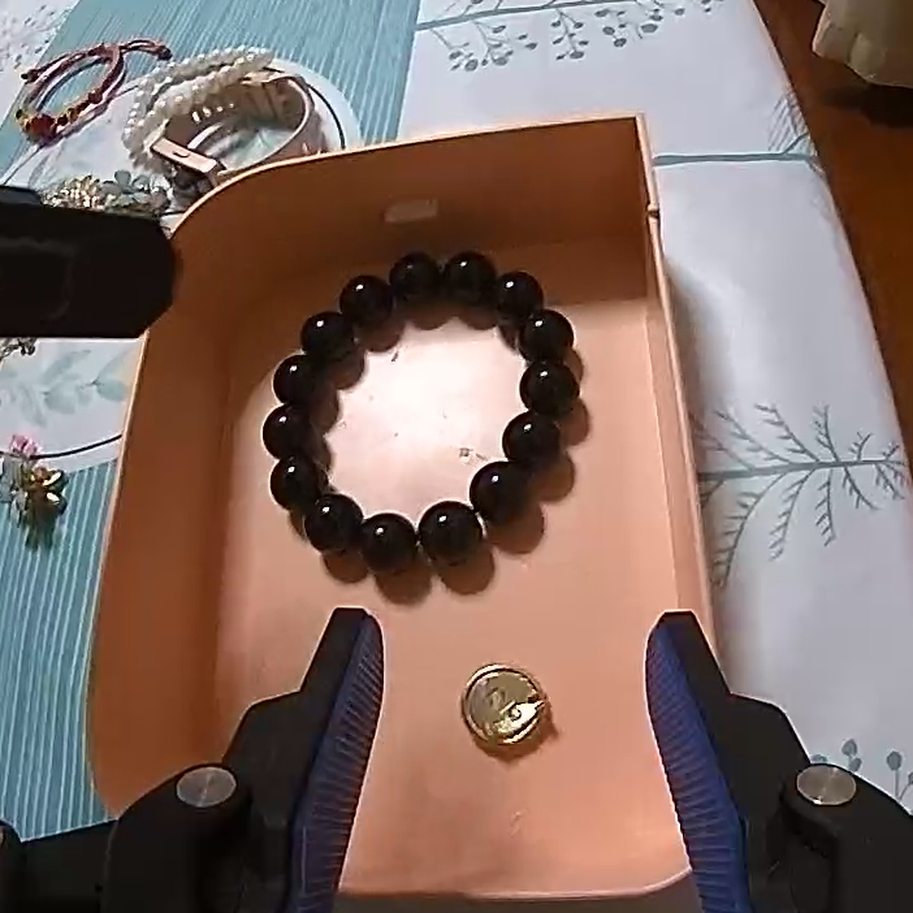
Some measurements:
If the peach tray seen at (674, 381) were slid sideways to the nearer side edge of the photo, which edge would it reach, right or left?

right

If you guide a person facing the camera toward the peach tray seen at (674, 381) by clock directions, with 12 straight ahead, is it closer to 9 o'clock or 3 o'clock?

9 o'clock

